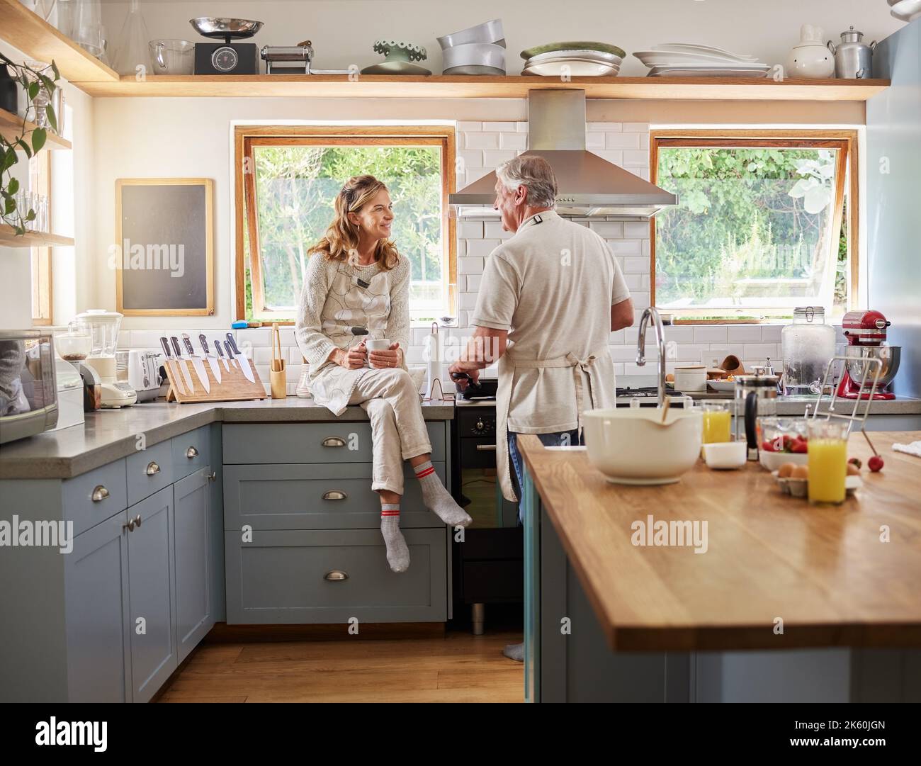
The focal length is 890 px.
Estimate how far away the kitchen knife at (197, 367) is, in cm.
362.7
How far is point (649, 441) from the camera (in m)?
1.586
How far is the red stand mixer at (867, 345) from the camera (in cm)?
380.7
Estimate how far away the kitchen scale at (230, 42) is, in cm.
387.3
